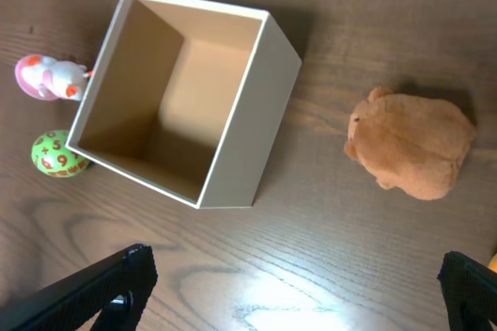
Question: If a card slides sideways across the lens and the green number ball is still visible after the brown plush toy is hidden, which side did the card come from, right or left?
Answer: right

Question: Would a sideways shift to the camera's left take the gripper toward or away from the brown plush toy?
Answer: away from

Question: If the green number ball were pushed a little toward the right edge of the frame, would it get farther from the centre?
Answer: no

Question: Which wording, farther from or closer to, turns 'the brown plush toy is ___ the lens than the green number ball' into an incorrect statement?
Answer: farther from

